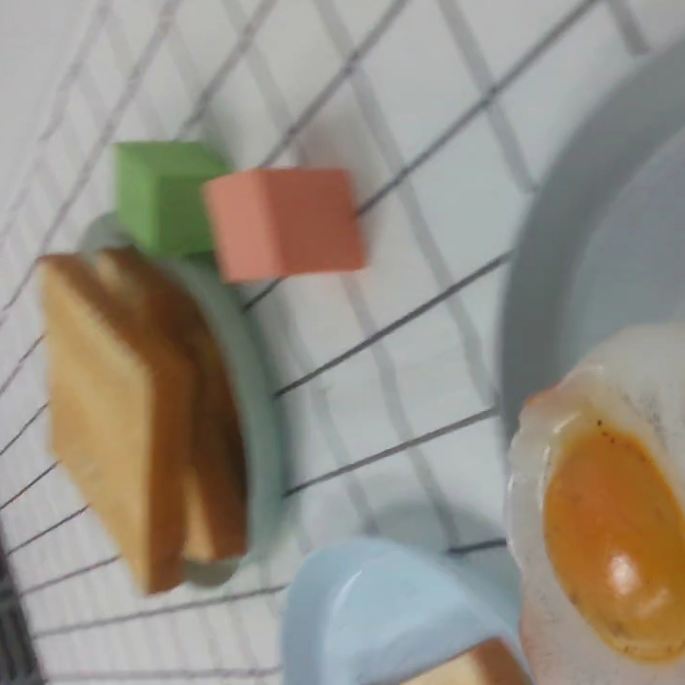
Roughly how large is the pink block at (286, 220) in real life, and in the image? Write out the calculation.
Actual size ≈ 4.9 cm
Opposite edges: (212, 228), (356, 214)
Apparent size = √((356 − 212)² + (228 − 214)²) = 145 px
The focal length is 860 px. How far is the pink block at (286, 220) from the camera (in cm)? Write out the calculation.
Depth = focal length × actual size ÷ apparent size = 860 × 4.9 ÷ 145 = 29.1 cm
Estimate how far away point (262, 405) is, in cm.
34.9
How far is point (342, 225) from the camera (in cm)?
28.6
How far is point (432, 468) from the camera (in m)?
0.290
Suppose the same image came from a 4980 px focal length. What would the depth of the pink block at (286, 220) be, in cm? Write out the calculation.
Depth = focal length × actual size ÷ apparent size = 4980 × 4.9 ÷ 145 = 168.3 cm
